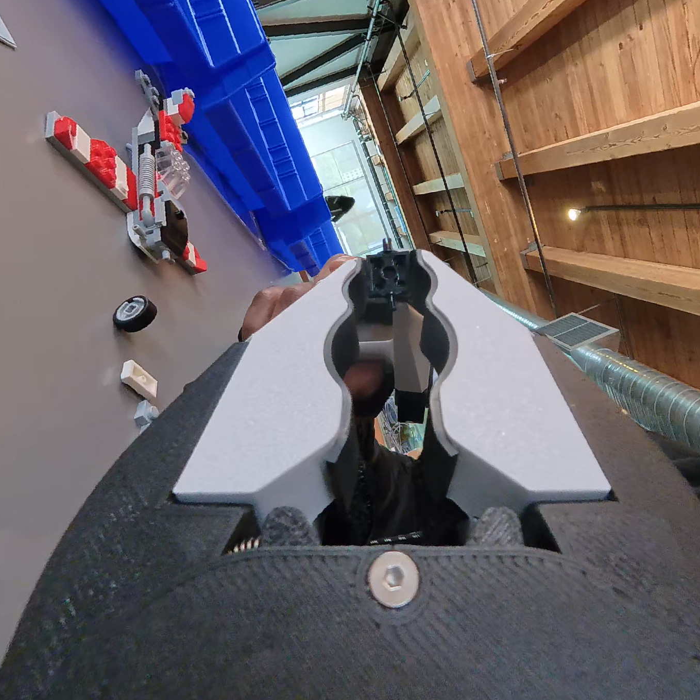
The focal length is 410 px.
<question>Depth-wise, the surface at (132, 33) or the surface at (32, 444): which comes first?
(1) the surface at (32, 444) (2) the surface at (132, 33)</question>
<answer>(1)</answer>
<question>the camera and the surface at (614, 466) less than 90 millimeters apart?
(1) No (2) Yes</question>
<answer>(2)</answer>
<question>Where along the depth axis is the surface at (147, 266), counting from the camera?
(1) 219 millimeters (2) 113 millimeters</question>
<answer>(1)</answer>
<question>Who is nearer to the camera, the surface at (541, 377) or the surface at (379, 326)?
(1) the surface at (541, 377) (2) the surface at (379, 326)</question>
<answer>(1)</answer>
<question>Calculate the distance from the surface at (32, 444) to the surface at (132, 33).
(1) 527 millimeters (2) 1240 millimeters (3) 343 millimeters (4) 808 millimeters</question>
<answer>(3)</answer>
<question>What distance separates the surface at (55, 519) from the camera?
(1) 173 millimeters (2) 121 millimeters</question>
<answer>(2)</answer>
